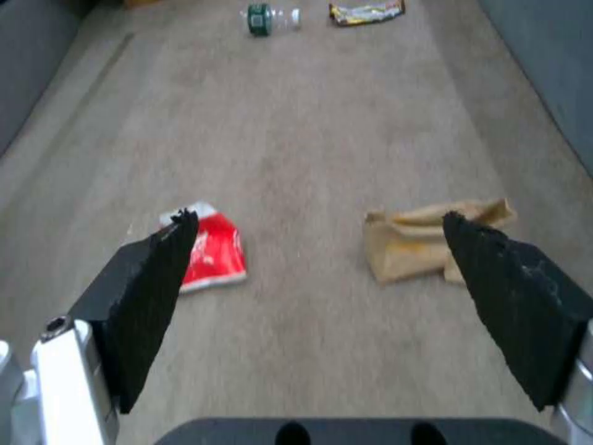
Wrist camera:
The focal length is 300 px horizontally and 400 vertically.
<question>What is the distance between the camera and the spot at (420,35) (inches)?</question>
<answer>28.6 inches</answer>
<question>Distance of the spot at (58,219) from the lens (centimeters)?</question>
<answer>59.9 centimeters</answer>
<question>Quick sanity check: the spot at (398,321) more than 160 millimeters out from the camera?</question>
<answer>yes</answer>
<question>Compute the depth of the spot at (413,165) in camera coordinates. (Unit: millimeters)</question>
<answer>514 millimeters</answer>
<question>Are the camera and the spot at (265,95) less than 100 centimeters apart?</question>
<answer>yes</answer>
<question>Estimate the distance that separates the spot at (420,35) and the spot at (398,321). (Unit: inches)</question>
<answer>22.8 inches</answer>
